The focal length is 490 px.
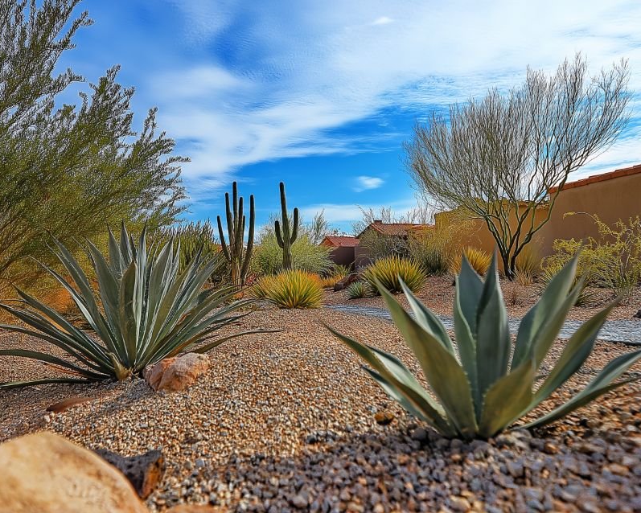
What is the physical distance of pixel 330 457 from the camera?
2.33 metres

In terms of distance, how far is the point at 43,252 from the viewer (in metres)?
7.97

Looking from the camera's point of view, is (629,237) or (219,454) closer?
(219,454)

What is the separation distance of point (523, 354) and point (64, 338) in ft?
11.7

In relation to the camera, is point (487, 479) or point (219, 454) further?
point (219, 454)

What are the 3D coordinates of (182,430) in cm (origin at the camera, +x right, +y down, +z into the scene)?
(-82, 103, 288)

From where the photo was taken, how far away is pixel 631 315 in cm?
775

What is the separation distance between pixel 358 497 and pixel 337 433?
2.12 feet

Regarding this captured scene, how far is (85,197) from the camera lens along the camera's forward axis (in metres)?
8.37

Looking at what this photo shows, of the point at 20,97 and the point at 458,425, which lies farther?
the point at 20,97

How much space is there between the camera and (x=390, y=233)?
20893 mm

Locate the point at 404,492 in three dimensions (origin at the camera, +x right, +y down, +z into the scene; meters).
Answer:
(0.33, 0.94, 1.95)

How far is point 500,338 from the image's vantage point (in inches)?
91.1

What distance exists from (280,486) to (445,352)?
947mm

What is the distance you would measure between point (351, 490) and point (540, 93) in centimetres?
1517

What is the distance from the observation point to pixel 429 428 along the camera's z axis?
2504mm

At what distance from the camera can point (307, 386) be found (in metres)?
3.35

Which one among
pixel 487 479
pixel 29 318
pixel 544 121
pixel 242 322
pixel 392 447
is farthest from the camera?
pixel 544 121

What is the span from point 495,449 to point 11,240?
8.37 m

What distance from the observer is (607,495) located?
1.76 meters

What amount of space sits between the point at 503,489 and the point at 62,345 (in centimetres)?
368

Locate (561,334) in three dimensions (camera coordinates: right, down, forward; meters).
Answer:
(2.91, 0.95, 5.89)

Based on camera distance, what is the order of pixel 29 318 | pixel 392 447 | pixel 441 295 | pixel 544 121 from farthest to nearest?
1. pixel 544 121
2. pixel 441 295
3. pixel 29 318
4. pixel 392 447
